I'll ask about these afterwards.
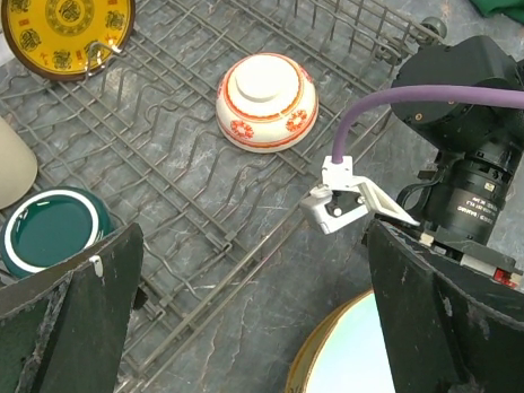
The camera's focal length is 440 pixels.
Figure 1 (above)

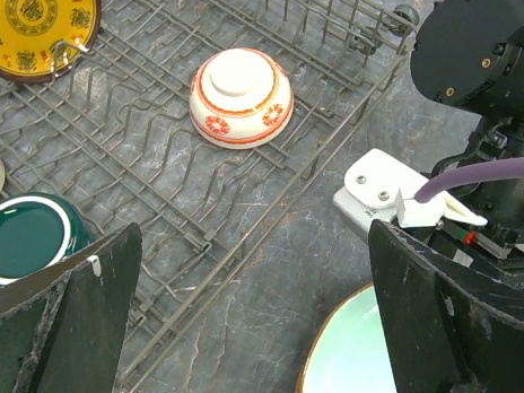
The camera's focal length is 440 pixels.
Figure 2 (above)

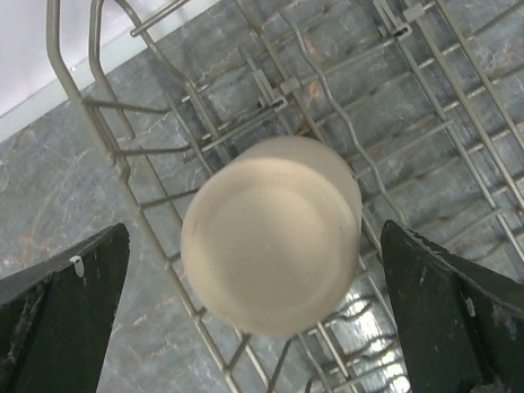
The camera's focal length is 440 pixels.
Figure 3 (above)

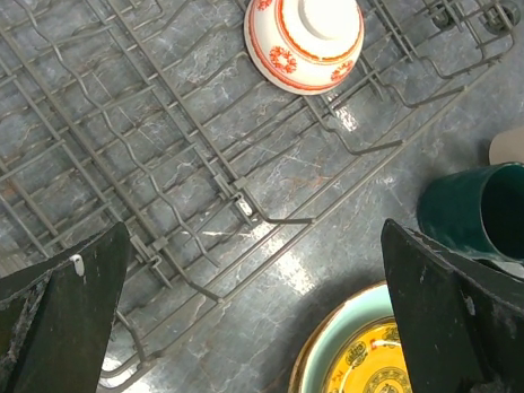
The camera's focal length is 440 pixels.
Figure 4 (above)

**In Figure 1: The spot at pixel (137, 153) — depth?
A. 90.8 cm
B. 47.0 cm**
B

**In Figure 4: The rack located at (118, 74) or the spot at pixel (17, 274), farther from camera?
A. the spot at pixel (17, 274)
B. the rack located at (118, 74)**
B

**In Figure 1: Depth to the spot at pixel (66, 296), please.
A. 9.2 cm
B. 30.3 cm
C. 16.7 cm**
A

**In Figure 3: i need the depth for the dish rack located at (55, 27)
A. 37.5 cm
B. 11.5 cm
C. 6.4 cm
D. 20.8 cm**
D

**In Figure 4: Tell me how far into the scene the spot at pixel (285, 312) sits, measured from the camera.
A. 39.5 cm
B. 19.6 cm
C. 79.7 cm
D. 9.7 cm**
A

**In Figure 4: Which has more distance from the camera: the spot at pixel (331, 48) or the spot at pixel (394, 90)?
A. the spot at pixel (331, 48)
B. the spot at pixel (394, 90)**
B

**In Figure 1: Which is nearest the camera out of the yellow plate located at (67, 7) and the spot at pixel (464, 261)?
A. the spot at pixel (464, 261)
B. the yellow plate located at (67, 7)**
A

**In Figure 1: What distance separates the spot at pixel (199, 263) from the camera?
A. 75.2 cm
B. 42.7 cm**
B

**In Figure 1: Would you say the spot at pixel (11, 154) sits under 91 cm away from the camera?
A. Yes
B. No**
A

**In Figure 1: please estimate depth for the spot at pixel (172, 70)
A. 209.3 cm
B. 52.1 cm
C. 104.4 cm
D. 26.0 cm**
B

